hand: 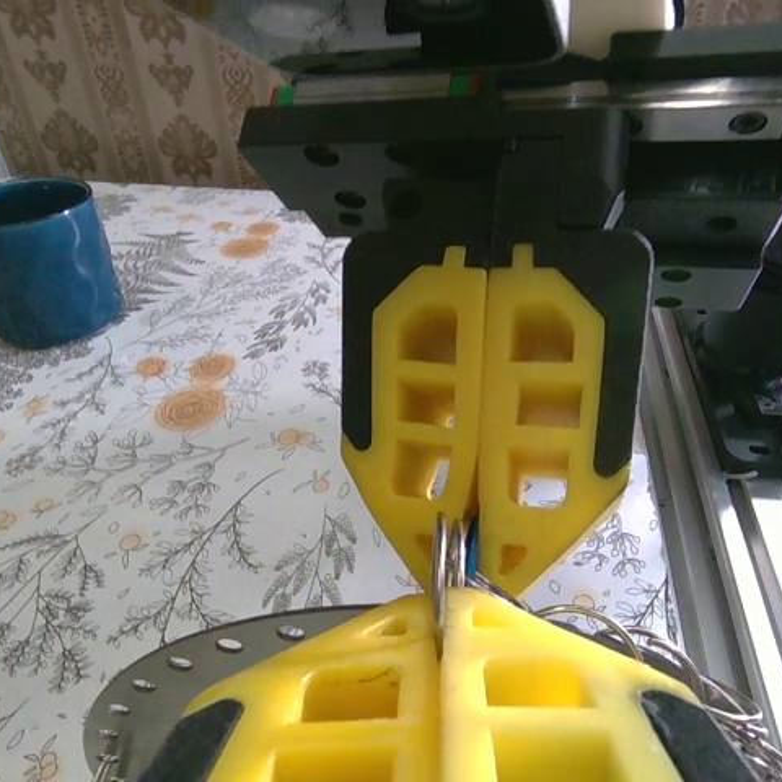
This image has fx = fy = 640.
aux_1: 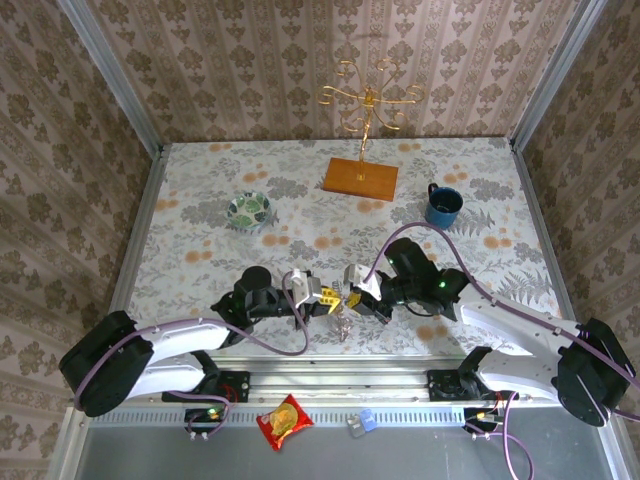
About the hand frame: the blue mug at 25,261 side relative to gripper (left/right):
Left
